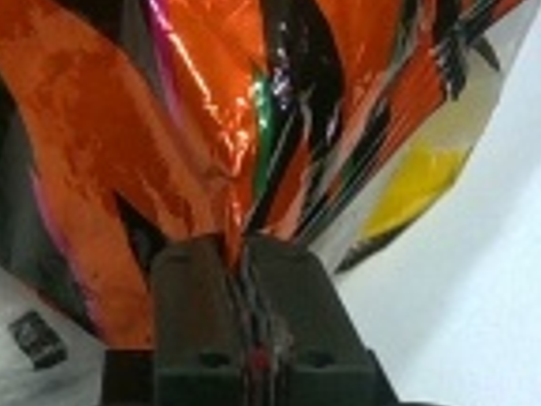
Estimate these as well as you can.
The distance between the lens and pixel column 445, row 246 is 19 cm.
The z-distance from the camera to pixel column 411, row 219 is 19 cm.
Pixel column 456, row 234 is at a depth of 19 cm.
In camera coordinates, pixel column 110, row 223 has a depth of 10 cm.
